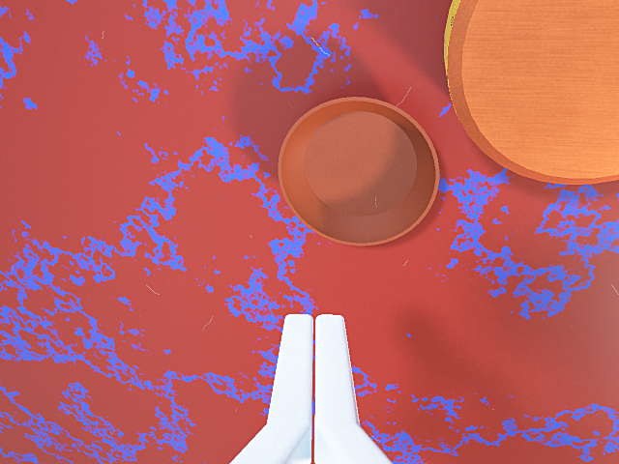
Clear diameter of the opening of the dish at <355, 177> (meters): 0.062
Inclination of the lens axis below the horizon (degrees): 56
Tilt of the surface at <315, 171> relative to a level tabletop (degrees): 0
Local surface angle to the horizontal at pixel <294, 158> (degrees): 56
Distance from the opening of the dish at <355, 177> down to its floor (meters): 0.011
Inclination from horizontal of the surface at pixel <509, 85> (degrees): 0
